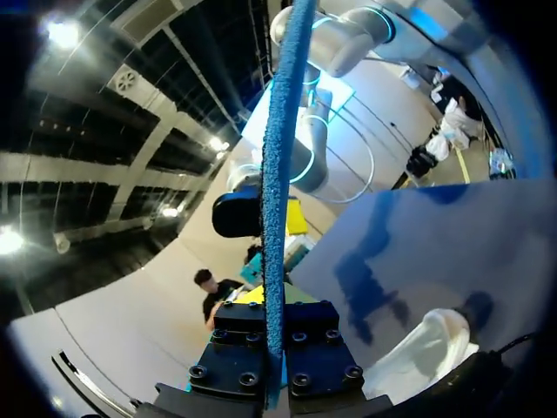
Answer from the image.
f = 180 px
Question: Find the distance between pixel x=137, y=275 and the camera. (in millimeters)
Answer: Depth: 1767 millimeters.

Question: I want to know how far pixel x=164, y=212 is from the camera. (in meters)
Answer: 5.316 meters or so.

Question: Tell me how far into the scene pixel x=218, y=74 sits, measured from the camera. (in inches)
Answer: Roughly 121.7 inches from the viewpoint.

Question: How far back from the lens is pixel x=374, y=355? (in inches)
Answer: 8.6 inches or so.

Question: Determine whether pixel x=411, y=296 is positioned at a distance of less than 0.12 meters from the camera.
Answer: No

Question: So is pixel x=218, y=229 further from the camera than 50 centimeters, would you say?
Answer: No

